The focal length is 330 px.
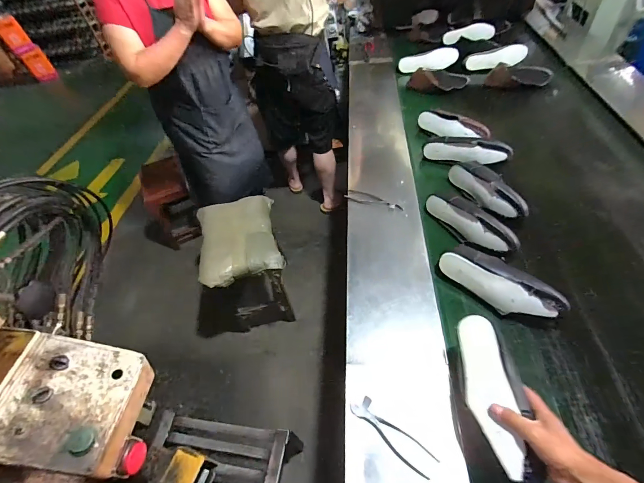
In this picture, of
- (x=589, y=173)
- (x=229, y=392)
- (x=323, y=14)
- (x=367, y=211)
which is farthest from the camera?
(x=229, y=392)

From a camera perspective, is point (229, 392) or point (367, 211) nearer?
point (367, 211)

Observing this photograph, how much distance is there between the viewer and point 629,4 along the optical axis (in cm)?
154.4

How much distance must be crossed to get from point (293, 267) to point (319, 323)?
1.408 feet

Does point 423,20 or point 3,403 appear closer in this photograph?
point 3,403

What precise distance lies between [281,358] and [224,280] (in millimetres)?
500

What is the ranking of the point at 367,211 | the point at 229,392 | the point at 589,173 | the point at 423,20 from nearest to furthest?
the point at 367,211, the point at 589,173, the point at 229,392, the point at 423,20

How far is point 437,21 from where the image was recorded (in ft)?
6.489

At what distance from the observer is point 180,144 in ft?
4.991

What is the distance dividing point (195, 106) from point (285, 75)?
44.1 cm

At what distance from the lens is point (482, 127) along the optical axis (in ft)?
3.860

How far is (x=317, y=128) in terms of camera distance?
68.81 inches

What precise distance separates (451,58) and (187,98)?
122.5 centimetres

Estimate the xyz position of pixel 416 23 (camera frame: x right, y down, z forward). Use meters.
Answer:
(0.578, -1.326, 2.017)

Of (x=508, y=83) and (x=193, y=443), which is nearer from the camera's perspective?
(x=193, y=443)

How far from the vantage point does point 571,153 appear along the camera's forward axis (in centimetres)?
125.2

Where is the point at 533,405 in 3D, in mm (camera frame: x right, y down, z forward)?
(343, 268, 538)

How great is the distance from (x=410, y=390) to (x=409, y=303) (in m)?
0.204

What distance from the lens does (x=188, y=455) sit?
0.934m

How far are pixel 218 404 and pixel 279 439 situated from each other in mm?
514

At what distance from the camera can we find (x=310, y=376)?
4.753ft

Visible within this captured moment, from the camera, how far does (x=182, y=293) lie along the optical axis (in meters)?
2.057

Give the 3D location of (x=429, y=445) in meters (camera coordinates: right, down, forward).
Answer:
(0.206, 0.389, 0.631)
